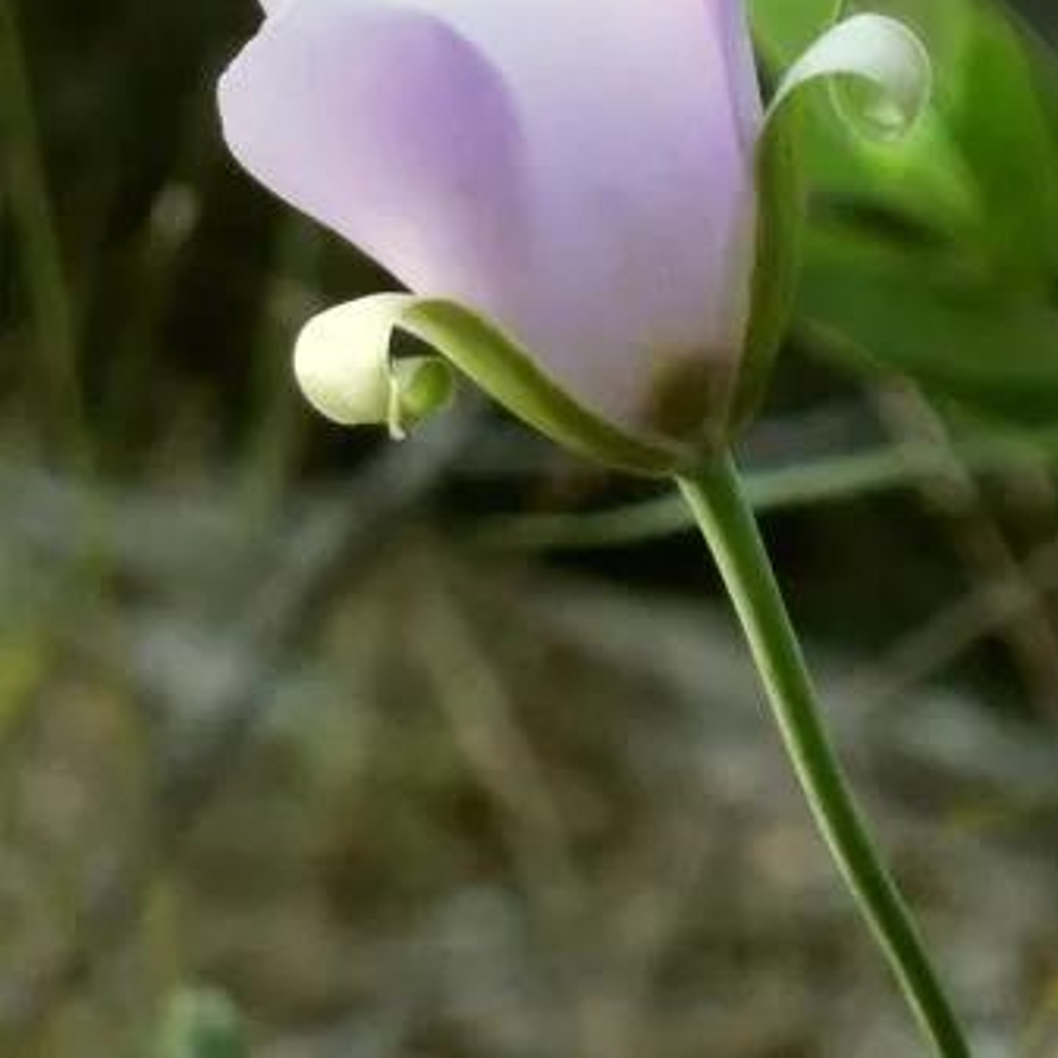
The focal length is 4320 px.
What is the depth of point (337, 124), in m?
0.22
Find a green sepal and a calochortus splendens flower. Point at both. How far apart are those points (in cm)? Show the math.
Green sepal: at (864, 105), depth ≈ 22.5 cm
Calochortus splendens flower: at (541, 111), depth ≈ 22.5 cm
Offset in the image plane ≈ 1.7 cm
Depth offset = 22.5 - 22.5 = 0.0 cm
Straight-line distance = √(offset in the image plane² + depth offset²) = √(1.7² + 0.0²) = 1.7 cm
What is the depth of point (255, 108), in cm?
21.8
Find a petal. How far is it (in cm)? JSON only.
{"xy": [582, 64], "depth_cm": 22.3}
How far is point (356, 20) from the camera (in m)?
0.22
